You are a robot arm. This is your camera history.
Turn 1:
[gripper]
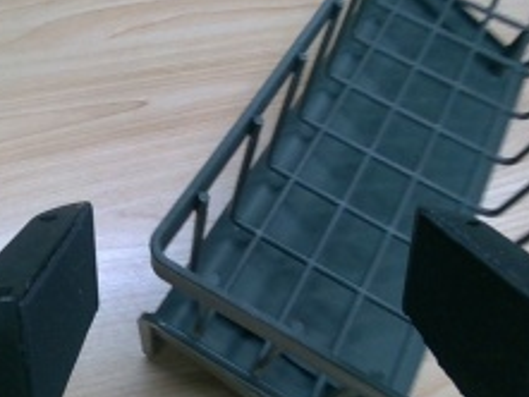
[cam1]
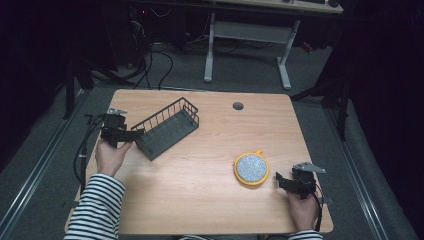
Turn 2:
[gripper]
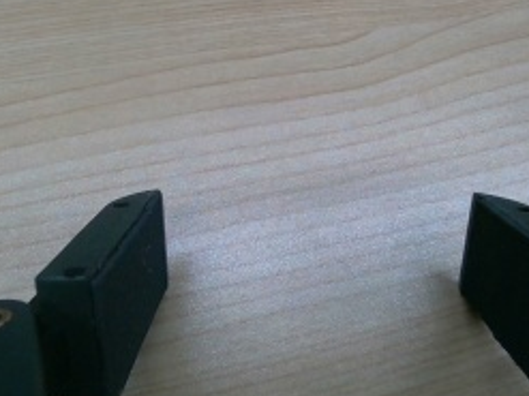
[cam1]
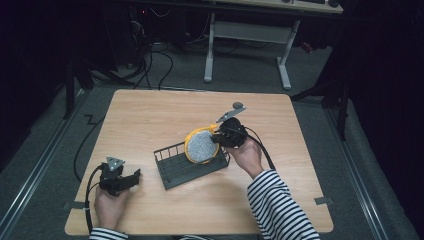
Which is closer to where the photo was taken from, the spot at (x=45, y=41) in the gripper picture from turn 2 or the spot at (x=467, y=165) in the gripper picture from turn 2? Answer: the spot at (x=467, y=165) in the gripper picture from turn 2
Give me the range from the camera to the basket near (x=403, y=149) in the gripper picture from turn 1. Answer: roughly 0.256 meters
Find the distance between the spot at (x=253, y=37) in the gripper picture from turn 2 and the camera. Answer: roughly 0.147 meters
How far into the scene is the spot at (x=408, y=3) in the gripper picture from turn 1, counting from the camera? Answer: roughly 0.298 meters
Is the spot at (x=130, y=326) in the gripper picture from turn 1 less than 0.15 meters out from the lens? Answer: no
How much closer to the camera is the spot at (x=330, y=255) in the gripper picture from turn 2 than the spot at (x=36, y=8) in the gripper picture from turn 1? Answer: 0.158 meters
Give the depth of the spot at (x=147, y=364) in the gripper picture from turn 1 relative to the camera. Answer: roughly 0.195 meters
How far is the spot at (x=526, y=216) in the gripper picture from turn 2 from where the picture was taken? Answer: roughly 0.080 meters
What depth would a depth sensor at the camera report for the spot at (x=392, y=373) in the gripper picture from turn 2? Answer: roughly 0.099 meters
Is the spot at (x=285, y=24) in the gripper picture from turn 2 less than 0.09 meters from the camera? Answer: no
